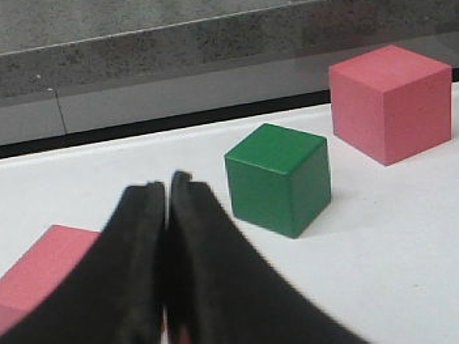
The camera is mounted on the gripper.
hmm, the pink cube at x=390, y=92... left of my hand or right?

right

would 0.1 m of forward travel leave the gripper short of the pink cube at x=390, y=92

yes

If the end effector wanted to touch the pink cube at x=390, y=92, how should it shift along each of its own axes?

right by 0.157 m, then down by 0.089 m, then forward by 0.307 m

